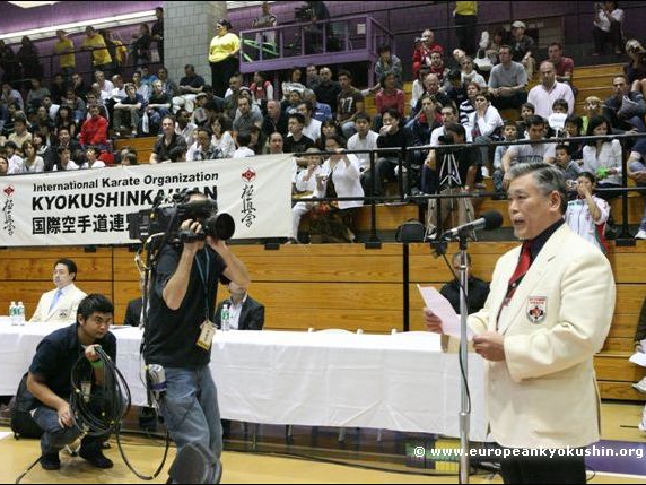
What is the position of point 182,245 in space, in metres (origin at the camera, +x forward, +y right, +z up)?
(3.09, -0.61, -0.01)

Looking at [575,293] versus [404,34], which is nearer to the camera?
[575,293]

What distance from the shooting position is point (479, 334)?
2.37 metres

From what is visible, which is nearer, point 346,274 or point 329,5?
point 346,274

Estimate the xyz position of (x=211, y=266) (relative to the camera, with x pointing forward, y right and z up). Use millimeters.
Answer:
(3218, -502, -107)

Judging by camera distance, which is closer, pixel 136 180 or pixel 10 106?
pixel 136 180

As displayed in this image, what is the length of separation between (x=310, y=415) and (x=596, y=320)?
9.27ft

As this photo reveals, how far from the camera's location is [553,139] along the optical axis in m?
6.09

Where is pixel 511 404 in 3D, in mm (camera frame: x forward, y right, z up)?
(2382, 624, -536)

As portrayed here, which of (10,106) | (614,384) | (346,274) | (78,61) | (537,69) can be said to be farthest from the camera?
(78,61)

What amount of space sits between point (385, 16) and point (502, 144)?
11.2 meters

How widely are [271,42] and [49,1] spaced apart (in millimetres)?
8889

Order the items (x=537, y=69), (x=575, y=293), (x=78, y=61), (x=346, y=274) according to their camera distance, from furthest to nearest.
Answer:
(x=78, y=61) → (x=537, y=69) → (x=346, y=274) → (x=575, y=293)

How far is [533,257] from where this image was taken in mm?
2450

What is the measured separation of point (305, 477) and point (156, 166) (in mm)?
4194

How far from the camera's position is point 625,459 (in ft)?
14.6

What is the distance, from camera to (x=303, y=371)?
4760 mm

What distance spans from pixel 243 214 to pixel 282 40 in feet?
26.0

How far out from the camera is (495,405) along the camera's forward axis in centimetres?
245

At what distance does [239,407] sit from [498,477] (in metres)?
1.76

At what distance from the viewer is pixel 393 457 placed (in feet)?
15.5

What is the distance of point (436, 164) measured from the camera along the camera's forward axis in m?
6.87

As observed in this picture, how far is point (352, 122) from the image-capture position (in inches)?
377
